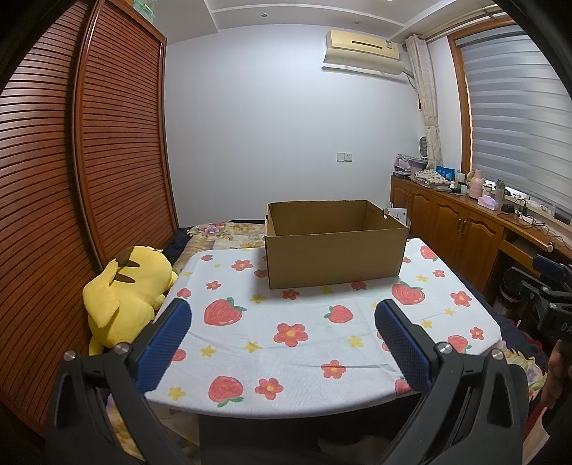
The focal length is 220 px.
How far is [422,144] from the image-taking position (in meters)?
1.993

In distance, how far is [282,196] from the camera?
227.1 cm

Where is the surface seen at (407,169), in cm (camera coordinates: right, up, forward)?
(127.2, 69.0, 193.0)

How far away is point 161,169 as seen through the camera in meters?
1.100

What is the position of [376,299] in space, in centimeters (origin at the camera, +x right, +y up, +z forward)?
(18.5, -12.6, 40.1)

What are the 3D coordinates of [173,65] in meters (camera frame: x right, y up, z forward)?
(-1.180, 1.818, 1.584)

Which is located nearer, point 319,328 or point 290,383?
point 290,383

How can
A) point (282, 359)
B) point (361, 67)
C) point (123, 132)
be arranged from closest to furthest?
point (282, 359), point (123, 132), point (361, 67)

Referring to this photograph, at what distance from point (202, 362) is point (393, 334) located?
298 millimetres

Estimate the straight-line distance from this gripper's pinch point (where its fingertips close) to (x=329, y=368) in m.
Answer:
0.216

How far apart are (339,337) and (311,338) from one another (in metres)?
0.046

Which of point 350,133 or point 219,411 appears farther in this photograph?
point 350,133

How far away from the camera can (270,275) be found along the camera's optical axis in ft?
1.439

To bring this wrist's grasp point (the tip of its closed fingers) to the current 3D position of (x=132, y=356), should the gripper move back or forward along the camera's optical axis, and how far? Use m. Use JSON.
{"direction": "back", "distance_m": 0.074}

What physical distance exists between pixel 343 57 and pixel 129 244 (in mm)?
2293

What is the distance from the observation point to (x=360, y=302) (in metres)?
0.400

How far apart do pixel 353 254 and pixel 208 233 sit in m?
1.121

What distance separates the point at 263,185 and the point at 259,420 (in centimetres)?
215.0

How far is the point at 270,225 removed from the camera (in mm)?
522

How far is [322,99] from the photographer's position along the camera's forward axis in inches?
74.17

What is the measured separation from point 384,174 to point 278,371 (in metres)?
2.431

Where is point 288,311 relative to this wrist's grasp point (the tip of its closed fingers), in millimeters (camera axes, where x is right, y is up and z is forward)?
(9, -104, 260)

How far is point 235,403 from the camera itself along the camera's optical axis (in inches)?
8.57

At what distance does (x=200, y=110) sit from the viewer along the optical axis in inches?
72.41

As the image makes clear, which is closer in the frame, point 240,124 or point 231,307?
point 231,307

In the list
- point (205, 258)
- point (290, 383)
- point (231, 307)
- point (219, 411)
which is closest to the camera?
point (219, 411)

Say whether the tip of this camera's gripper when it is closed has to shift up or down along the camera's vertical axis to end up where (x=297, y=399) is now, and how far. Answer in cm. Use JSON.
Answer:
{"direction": "down", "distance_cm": 17.3}
